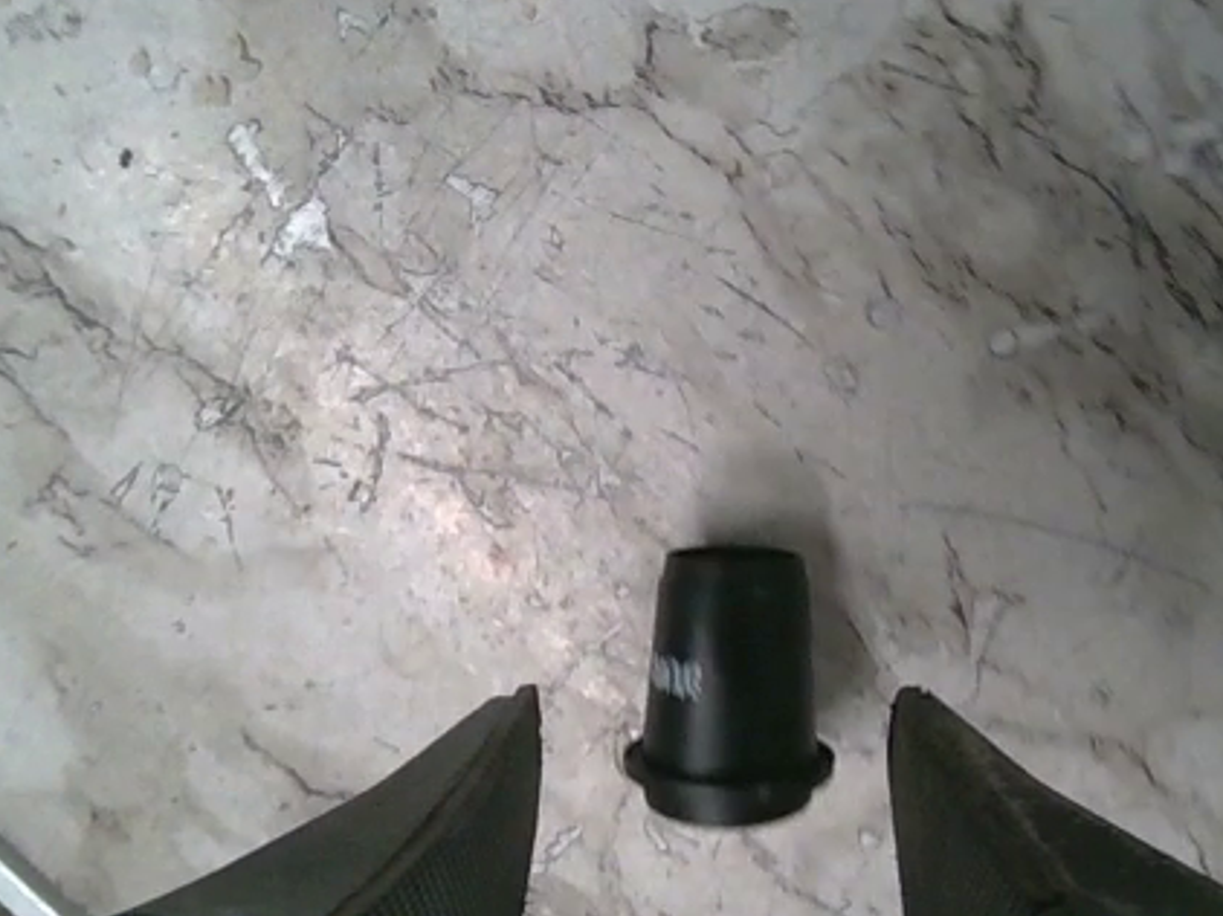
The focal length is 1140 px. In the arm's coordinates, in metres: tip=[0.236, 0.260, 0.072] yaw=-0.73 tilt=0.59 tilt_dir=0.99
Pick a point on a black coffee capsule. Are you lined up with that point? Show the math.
Black coffee capsule: at (728, 755)
Spot straight below the gripper: (720, 630)
Error right in the image ≈ 0.002 m
Error up in the image ≈ -0.020 m
Image right, in the arm's axes = (cos(yaw), sin(yaw)) = (cos(-0.73), sin(-0.73)) = (0.745, -0.667)
Image up, in the arm's axes = (-sin(yaw), cos(yaw)) = (0.667, 0.745)
Move = error right · image right + error up · image up = 0.002 · (0.745, -0.667) + (-0.020) · (0.667, 0.745) = (-0.012, -0.016) m
New position = tip + move = (0.236, 0.260) + (-0.012, -0.016) = (0.224, 0.244) m
Distance to move = √((-0.012)² + (-0.016)²) = 0.02000 m
Lined up (within 0.02 m)? 0.02000 ≥ 0.02, so no
